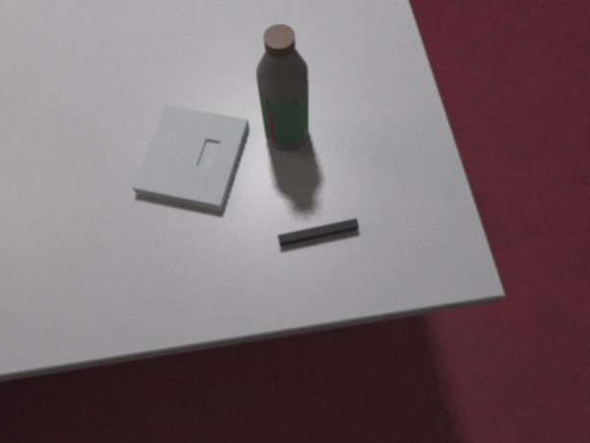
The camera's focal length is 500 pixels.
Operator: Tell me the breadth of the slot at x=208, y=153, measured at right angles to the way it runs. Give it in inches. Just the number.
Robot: 0.7
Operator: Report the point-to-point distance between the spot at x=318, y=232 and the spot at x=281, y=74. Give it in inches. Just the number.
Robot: 6.8
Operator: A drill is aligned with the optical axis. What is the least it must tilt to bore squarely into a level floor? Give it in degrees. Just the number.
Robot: 24
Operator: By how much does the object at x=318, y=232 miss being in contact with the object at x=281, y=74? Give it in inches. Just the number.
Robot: 4.3
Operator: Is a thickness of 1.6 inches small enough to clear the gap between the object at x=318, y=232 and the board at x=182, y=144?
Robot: yes
